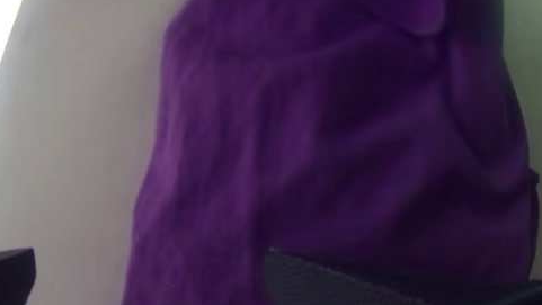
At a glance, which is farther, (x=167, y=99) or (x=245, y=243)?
(x=167, y=99)

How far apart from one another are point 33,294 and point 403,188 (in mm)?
255

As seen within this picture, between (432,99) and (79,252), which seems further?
(79,252)

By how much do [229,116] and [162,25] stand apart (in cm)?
15.7

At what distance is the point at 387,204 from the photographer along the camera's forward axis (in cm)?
13.1

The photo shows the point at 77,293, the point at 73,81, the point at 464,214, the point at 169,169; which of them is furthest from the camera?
the point at 73,81

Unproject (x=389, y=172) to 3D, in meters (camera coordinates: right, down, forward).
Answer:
(0.042, 0.007, 0.133)

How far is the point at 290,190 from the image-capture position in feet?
0.442

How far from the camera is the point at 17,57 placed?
0.331 m

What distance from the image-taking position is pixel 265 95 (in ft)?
0.465

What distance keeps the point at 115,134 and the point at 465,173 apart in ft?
0.709

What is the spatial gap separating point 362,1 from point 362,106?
0.046 metres

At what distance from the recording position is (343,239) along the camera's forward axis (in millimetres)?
134

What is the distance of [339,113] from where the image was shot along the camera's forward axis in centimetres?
13.6

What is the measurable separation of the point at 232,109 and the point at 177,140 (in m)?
0.027

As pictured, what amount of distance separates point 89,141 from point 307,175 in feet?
0.619

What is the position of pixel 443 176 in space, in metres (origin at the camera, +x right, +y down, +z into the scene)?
(0.062, 0.008, 0.127)

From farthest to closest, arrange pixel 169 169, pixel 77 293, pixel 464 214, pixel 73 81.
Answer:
pixel 73 81
pixel 77 293
pixel 169 169
pixel 464 214

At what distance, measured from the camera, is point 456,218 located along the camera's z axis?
129 mm

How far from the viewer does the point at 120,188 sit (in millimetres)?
234

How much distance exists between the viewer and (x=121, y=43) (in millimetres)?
277

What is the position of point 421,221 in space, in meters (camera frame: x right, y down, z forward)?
(0.055, 0.023, 0.129)
